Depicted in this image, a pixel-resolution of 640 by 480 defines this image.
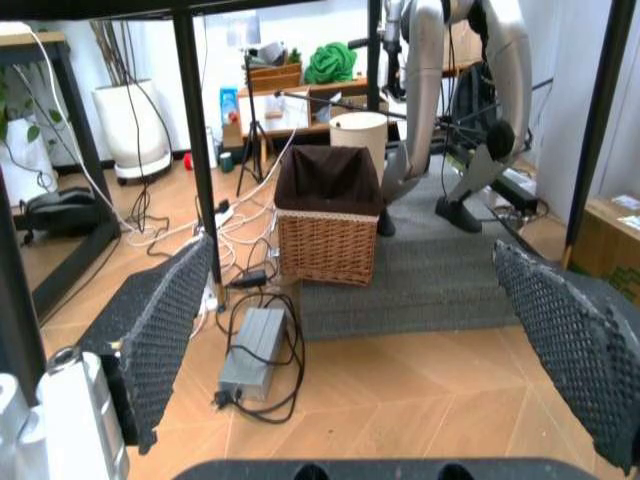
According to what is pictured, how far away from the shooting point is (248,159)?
2.505 metres

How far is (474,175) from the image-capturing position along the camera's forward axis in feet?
3.794

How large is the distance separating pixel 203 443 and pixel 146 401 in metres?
0.859

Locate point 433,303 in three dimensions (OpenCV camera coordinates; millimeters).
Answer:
(361, 152, 1000)

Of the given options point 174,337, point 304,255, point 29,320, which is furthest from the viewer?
point 304,255

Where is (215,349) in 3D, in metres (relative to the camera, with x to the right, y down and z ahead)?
(-0.332, 0.272, 1.048)

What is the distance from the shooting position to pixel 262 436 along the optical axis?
0.816 meters

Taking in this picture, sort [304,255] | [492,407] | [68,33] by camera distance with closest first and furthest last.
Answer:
[492,407] → [304,255] → [68,33]

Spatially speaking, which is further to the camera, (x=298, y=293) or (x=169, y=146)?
(x=169, y=146)

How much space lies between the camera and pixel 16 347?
0.328 m

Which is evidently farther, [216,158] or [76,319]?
[216,158]

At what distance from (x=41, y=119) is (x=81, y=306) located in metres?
1.682

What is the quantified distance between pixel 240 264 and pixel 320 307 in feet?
1.812

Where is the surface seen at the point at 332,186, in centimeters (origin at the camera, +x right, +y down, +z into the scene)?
(6.2, -15.9, 132.3)

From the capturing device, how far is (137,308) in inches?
3.10

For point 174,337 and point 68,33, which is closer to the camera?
point 174,337

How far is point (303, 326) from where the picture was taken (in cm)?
102.2

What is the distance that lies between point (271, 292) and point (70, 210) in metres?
1.184

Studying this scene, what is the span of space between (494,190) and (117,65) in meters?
2.436

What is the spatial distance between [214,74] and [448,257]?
207.6 centimetres

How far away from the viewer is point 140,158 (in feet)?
7.240

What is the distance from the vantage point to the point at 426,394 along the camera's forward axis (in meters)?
0.867

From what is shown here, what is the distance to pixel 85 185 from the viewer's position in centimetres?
238.2
